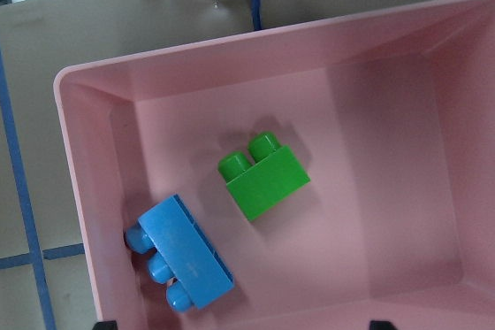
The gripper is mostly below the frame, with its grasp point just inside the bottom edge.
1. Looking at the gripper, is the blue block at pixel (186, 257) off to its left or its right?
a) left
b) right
a) left
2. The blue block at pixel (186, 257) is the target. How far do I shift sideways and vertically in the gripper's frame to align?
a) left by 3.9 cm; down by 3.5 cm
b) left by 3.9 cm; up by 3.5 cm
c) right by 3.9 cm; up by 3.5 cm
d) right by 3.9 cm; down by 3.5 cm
a) left by 3.9 cm; down by 3.5 cm
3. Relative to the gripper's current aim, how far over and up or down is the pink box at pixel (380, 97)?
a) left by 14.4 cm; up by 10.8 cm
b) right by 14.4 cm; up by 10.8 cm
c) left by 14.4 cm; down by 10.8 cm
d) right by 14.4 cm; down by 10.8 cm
b) right by 14.4 cm; up by 10.8 cm
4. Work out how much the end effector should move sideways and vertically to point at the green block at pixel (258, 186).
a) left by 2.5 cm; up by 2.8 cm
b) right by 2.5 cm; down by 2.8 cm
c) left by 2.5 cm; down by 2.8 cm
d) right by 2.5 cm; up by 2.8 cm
d) right by 2.5 cm; up by 2.8 cm
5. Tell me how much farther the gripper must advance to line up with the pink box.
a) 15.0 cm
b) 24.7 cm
b) 24.7 cm
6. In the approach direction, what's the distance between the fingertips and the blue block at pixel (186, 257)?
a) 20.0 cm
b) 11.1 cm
a) 20.0 cm
